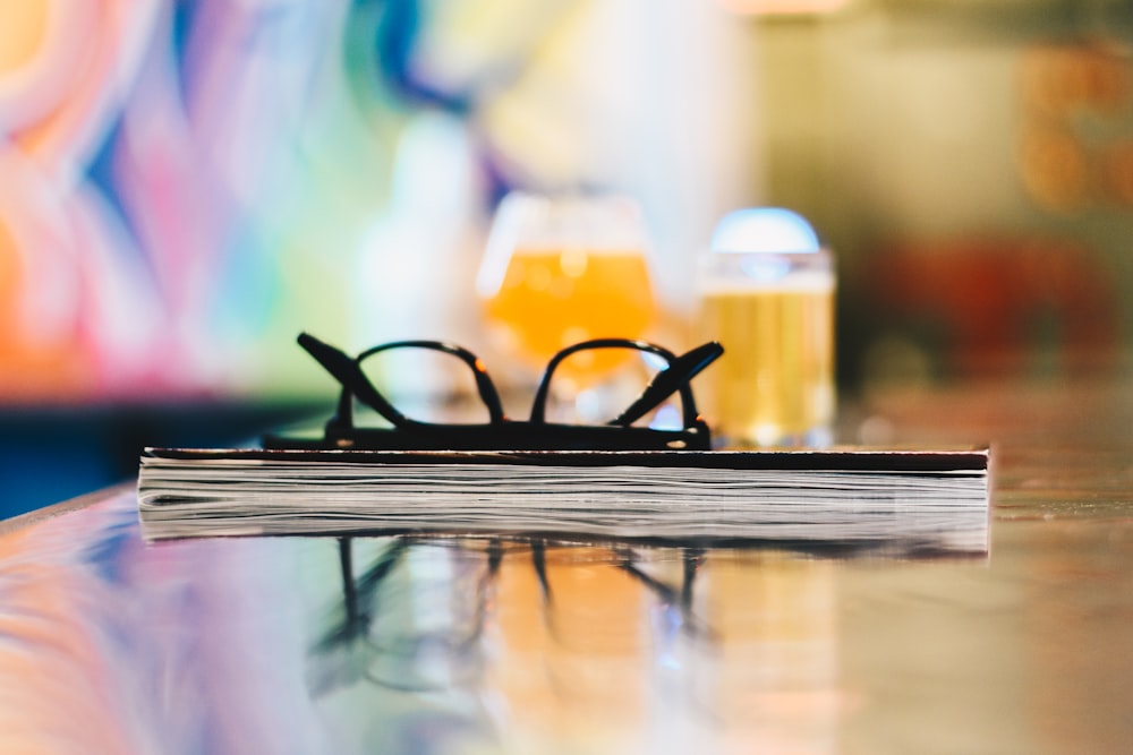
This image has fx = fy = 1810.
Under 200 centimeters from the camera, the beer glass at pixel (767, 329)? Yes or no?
yes

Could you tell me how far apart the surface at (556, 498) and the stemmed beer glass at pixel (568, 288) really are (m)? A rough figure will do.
Best guess: 0.40 meters.

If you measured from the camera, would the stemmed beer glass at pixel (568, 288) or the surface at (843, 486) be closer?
The surface at (843, 486) is closer to the camera.

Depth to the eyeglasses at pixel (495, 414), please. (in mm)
The camera is 625 millimeters from the eyeglasses at pixel (495, 414).

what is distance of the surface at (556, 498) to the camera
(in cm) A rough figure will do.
That's 59 centimeters.

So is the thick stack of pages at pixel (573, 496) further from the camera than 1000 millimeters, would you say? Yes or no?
no

